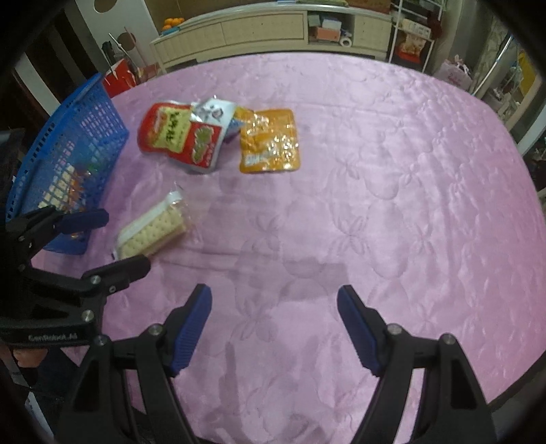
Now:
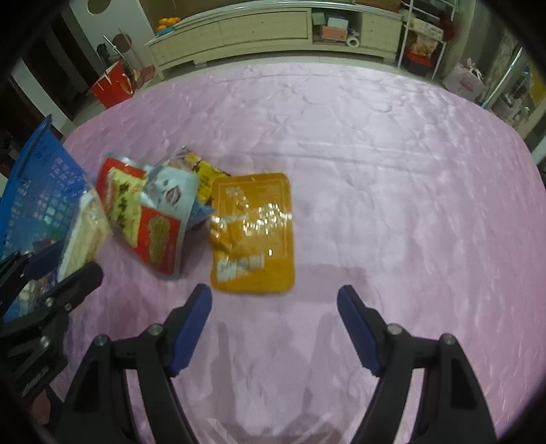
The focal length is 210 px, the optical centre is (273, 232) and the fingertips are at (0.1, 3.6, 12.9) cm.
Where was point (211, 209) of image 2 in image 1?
[244, 122]
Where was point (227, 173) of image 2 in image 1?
[251, 110]
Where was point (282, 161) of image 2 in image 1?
[288, 104]
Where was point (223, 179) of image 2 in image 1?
[248, 112]
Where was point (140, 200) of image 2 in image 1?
[190, 119]
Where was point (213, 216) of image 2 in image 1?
[244, 128]
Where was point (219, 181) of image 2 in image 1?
[245, 113]
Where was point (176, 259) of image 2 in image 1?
[214, 156]
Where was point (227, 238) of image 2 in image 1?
[252, 142]
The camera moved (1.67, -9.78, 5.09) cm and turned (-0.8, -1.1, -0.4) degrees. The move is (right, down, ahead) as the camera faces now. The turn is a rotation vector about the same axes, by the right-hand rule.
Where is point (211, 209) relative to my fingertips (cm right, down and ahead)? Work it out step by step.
In image 1: (244, 122)
Lens distortion: too large to triangulate
Depth by eye ≈ 14.0 cm
Right of the camera ≈ -4.3 cm
Down from the camera ≈ -1.6 cm
Offset = (right, down, depth) − fingertips = (-4.3, -1.6, 14.0) − (0.1, 3.6, 12.9) = (-4.4, -5.2, 1.1) cm
Would the fingertips close on that exact spot? no
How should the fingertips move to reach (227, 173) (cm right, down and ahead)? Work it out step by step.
In image 1: (251, 110)
Lens distortion: too large to triangulate
Depth by eye ≈ 16.2 cm
Right of the camera ≈ -3.7 cm
Down from the camera ≈ -4.7 cm
Offset = (right, down, depth) − fingertips = (-3.7, -4.7, 16.2) − (0.1, 3.6, 12.9) = (-3.8, -8.3, 3.3) cm
Would the fingertips close on that exact spot? no
